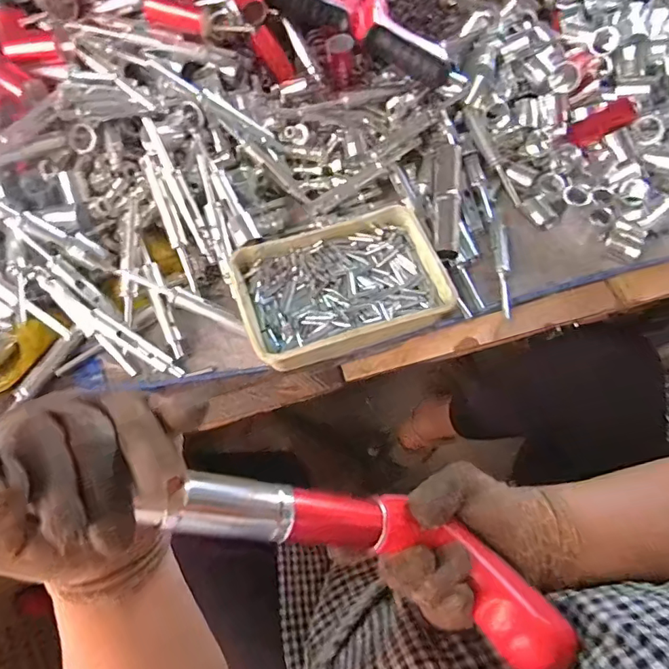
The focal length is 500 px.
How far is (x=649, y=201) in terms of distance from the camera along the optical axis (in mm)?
518

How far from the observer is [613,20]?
58.3cm

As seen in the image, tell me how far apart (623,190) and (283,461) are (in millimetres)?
557

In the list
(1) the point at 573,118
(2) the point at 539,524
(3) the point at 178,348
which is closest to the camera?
(2) the point at 539,524

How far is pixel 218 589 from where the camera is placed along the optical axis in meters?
0.69

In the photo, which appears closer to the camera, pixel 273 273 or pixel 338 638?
pixel 338 638

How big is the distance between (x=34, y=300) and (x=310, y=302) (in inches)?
10.86

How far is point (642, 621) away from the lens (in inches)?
10.28

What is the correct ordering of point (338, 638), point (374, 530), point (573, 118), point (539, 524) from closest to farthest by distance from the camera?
point (374, 530) < point (539, 524) < point (338, 638) < point (573, 118)

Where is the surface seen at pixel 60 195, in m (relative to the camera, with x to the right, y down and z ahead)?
(-0.288, -0.146, 0.522)

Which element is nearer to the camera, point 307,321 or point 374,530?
point 374,530

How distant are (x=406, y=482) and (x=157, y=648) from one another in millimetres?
712

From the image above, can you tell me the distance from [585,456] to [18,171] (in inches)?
32.46

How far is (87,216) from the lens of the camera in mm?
518

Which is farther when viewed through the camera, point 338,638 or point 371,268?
point 371,268

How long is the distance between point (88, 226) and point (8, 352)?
0.489 ft

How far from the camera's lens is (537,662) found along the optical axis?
0.27 meters

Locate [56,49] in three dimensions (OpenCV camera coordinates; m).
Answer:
(-0.279, -0.286, 0.498)

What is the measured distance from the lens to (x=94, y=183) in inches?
20.72

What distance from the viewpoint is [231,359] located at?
0.49 meters

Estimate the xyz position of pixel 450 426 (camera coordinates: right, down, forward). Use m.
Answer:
(0.201, 0.160, 0.862)

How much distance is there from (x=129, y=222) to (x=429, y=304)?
0.31 m

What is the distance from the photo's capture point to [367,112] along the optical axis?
59.6cm
